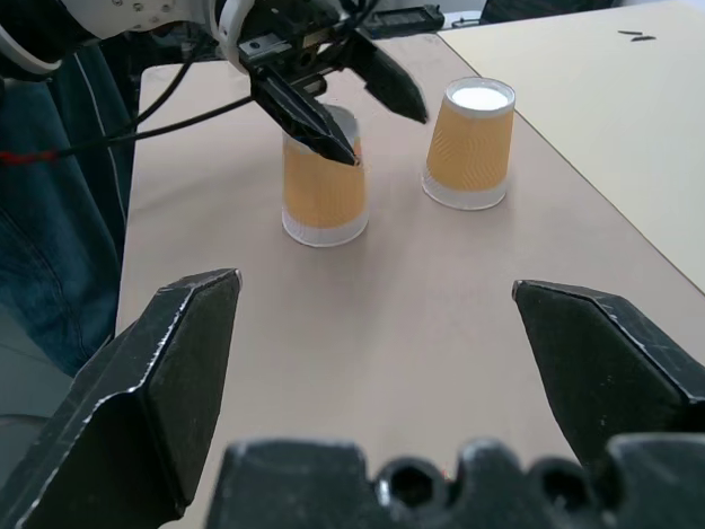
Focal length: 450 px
The scene depth at pixel <498, 221> is 14.1 inches.
The z-distance from the camera to pixel <493, 162> is 13.3 inches.
A string stretched from pixel <359, 298> to pixel <525, 228> would measure 5.9 inches.
The depth of pixel <359, 298> exceeds that of pixel <60, 426> by 9.8 inches.
Pixel <609, 179> appears at a camera distance of 15.6 inches.
As the crow flies, pixel <384, 388> to pixel <60, 426> is 8.6 inches.
